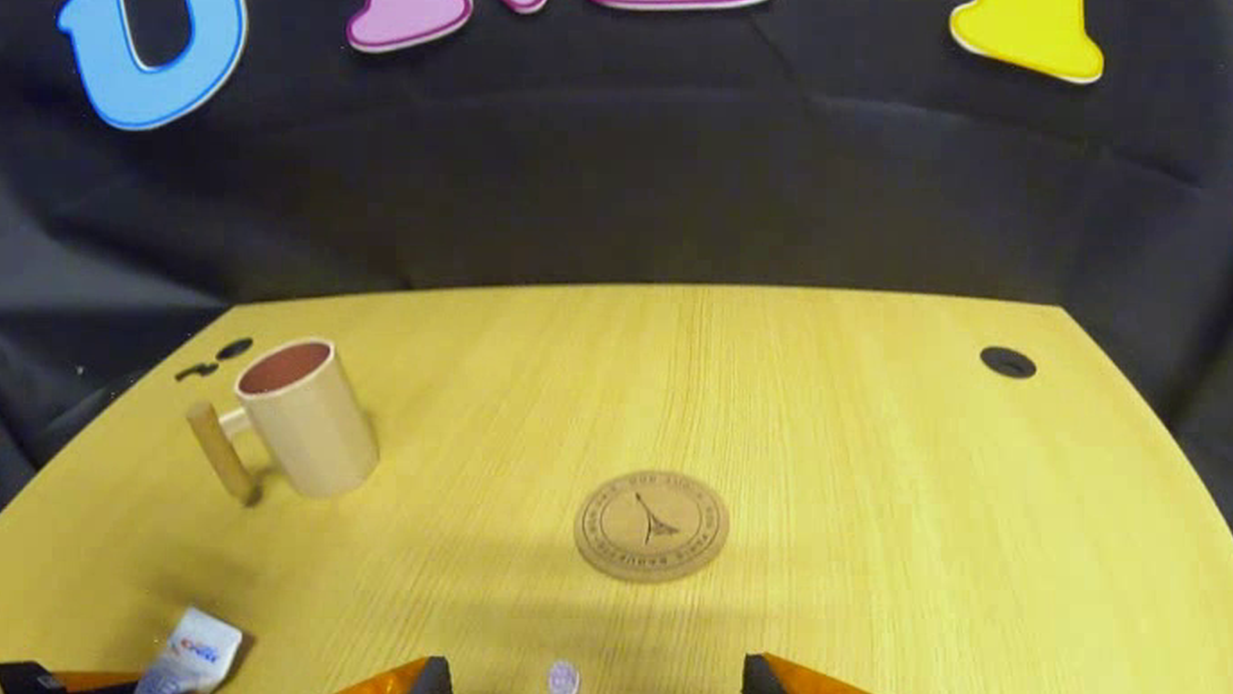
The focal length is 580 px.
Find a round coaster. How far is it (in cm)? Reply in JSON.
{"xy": [651, 522], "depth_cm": 32.6}
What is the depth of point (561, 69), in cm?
39.3
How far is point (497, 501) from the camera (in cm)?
35.8
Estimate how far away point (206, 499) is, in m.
0.391
